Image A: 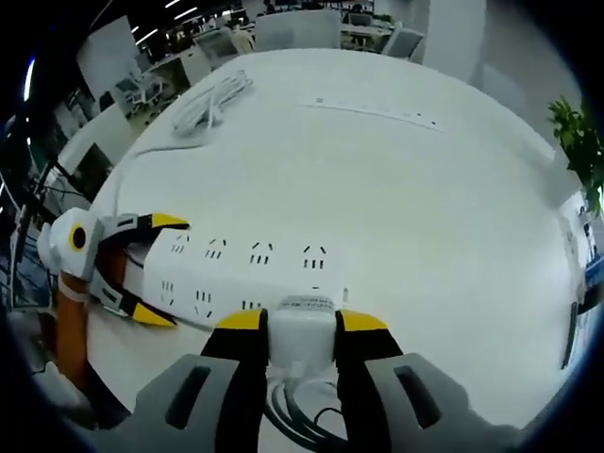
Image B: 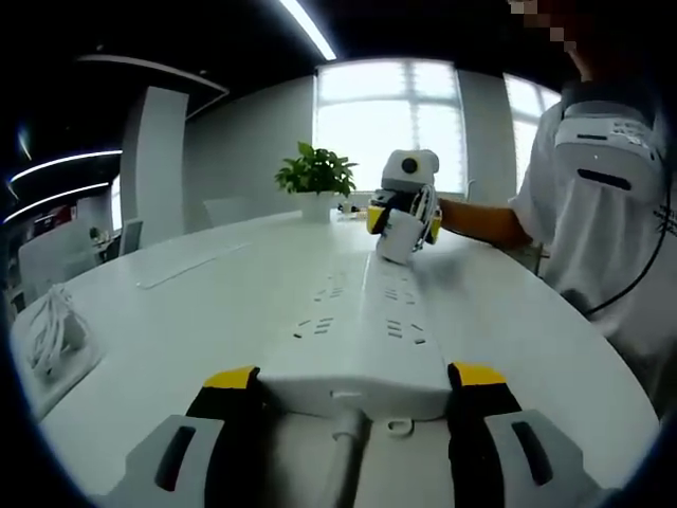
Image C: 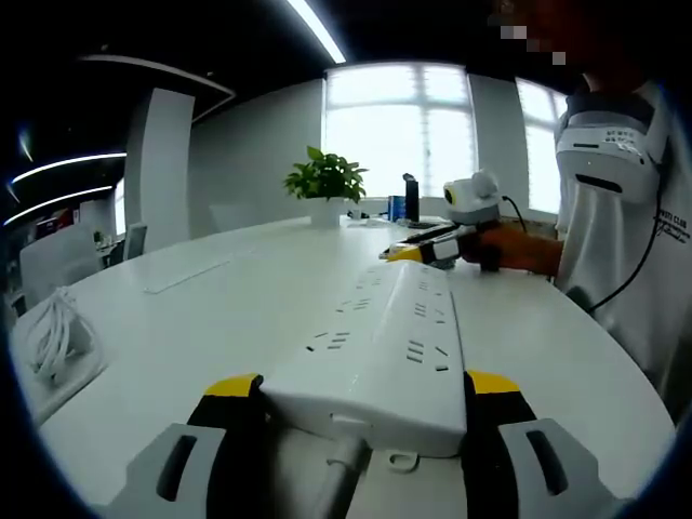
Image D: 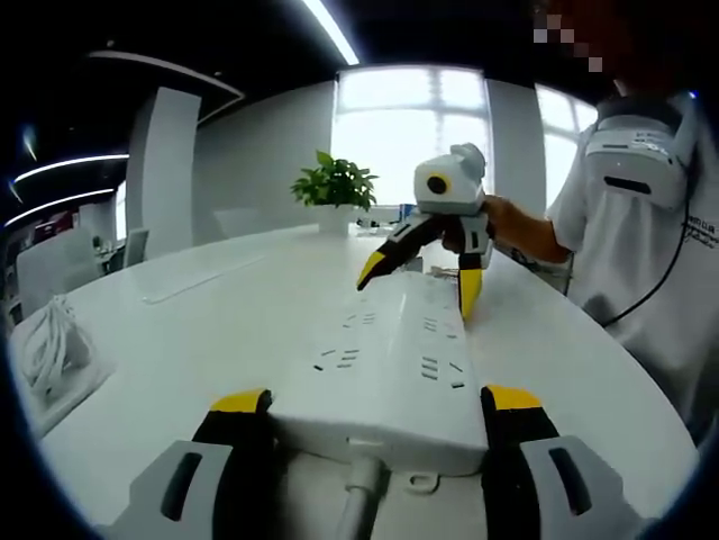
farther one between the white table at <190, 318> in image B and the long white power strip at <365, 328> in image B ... the white table
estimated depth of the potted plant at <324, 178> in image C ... 92.8 centimeters
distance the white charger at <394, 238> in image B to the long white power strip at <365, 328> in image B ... 15.2 centimeters
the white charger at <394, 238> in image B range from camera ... 24.0 centimeters
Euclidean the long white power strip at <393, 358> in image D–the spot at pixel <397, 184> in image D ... 255.3 centimeters
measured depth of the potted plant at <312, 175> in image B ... 91.8 centimeters
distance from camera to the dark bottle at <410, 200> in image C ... 100.2 centimeters
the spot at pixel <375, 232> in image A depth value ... 20.6 centimeters
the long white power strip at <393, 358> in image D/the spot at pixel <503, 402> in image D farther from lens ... the long white power strip at <393, 358> in image D
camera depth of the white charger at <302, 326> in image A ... 9.4 centimeters
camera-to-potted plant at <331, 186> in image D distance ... 92.0 centimeters
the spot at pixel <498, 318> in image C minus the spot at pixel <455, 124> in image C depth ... -183.4 centimeters
